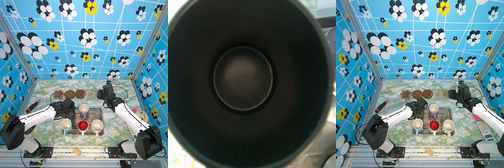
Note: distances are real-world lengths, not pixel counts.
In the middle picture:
Prompt: Could you work out the distance between the spot at (299, 165) and the spot at (312, 149)?
Response: 0.026 m

Prompt: What's the distance to the spot at (299, 165) from the camera position?
Response: 0.184 m

Prompt: In this picture, how far from the camera is the spot at (329, 139)?
Response: 0.182 m

Prompt: Estimate, in the real 3D scene, the distance from the spot at (334, 158) to the spot at (302, 165).
Response: 0.040 m

